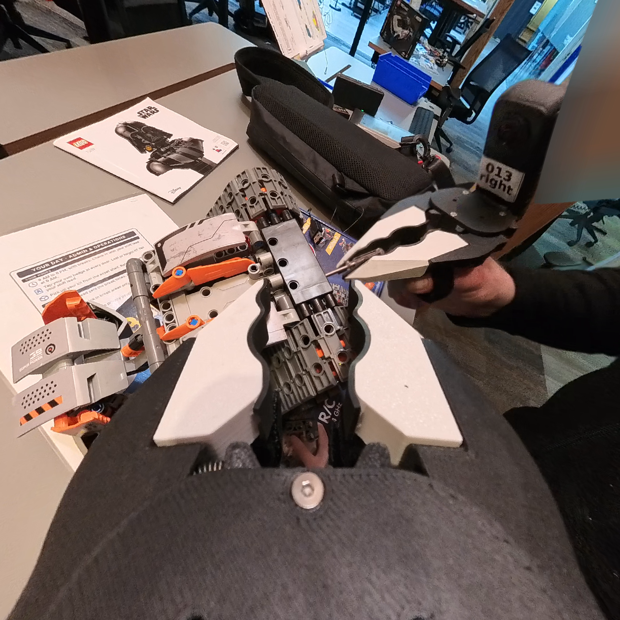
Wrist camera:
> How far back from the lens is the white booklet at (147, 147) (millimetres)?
The white booklet at (147, 147) has a depth from the camera of 406 millimetres.
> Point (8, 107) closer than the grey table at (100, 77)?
yes
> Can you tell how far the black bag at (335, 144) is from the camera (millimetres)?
The distance between the lens and the black bag at (335, 144) is 409 millimetres.
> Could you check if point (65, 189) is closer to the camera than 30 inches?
yes
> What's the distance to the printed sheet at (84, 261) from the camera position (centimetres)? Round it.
The distance from the camera to the printed sheet at (84, 261) is 29 centimetres.
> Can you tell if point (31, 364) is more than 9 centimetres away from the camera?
yes
